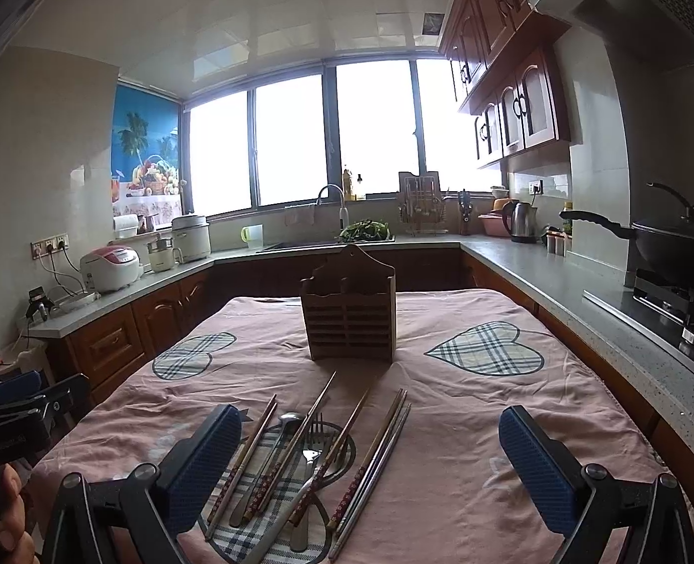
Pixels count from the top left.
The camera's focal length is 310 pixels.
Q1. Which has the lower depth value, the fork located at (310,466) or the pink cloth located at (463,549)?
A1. The pink cloth.

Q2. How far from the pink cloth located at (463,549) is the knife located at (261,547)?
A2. ~16.4 centimeters.

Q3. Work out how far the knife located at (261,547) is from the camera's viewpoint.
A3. ~17.5 centimeters.

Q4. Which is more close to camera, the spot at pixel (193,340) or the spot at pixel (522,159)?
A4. The spot at pixel (193,340).

